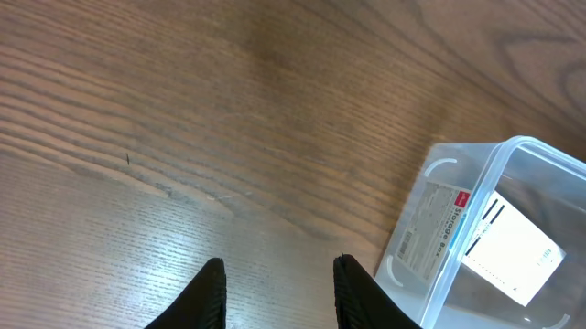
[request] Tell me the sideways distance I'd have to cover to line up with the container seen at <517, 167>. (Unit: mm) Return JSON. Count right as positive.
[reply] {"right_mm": 249}
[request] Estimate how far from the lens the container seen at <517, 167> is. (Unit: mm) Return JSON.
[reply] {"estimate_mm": 329}
